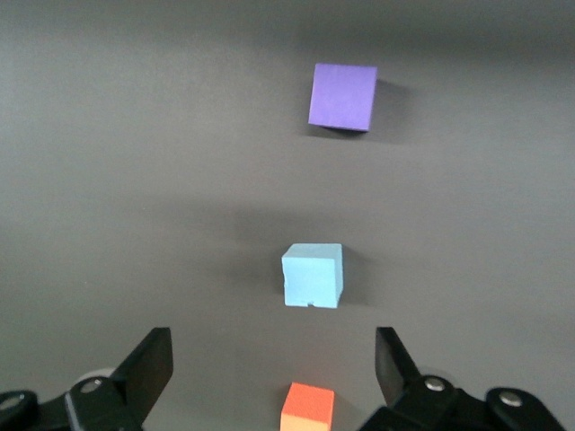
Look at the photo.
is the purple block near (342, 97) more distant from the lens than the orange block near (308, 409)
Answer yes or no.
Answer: no
